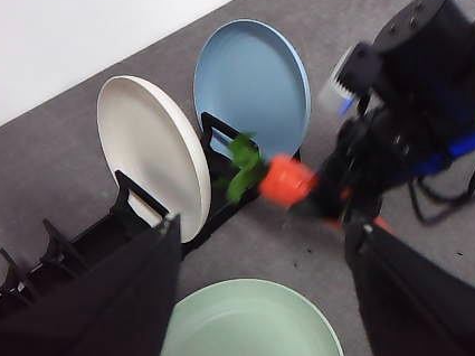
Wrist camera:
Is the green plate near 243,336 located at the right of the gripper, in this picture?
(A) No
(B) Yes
(A) No

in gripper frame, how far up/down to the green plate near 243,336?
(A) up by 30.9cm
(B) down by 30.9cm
(B) down by 30.9cm

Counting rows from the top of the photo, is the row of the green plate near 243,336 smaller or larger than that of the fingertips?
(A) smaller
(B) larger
(B) larger

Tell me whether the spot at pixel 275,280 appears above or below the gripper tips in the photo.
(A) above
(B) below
(B) below

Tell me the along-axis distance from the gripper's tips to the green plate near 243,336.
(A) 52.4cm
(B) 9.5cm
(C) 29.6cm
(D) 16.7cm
(C) 29.6cm

